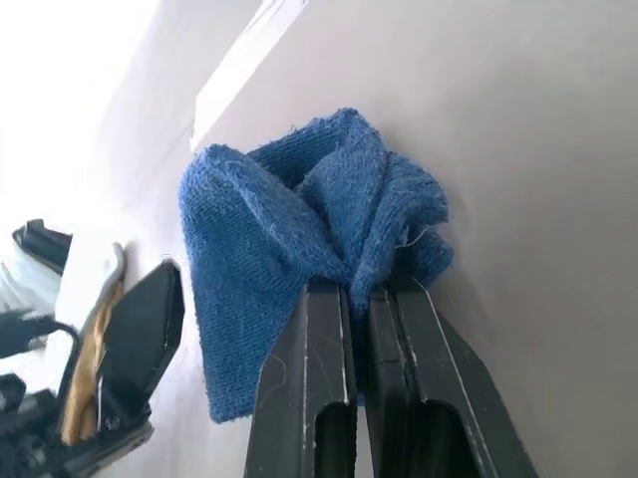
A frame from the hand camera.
Please give distance of the blue sock at (288, 249) from point (366, 199). Answer: 2.2 centimetres
distance point (181, 21) and point (384, 186) Answer: 43.7 centimetres
which is nearer, point (384, 186) or point (181, 21) Answer: point (384, 186)
I'd like the distance from the camera to the blue sock at (288, 249). Answer: 9.5 centimetres
Could you estimate how far point (431, 290) is from the camera? Answer: 9.2 centimetres
If I'm looking through this camera, how far away is point (366, 199)? Answer: 8.9 centimetres
Can you tell how far point (159, 127) is from the camera? Answer: 38.5 centimetres
Depth to point (211, 395), please. Answer: 11.4 centimetres
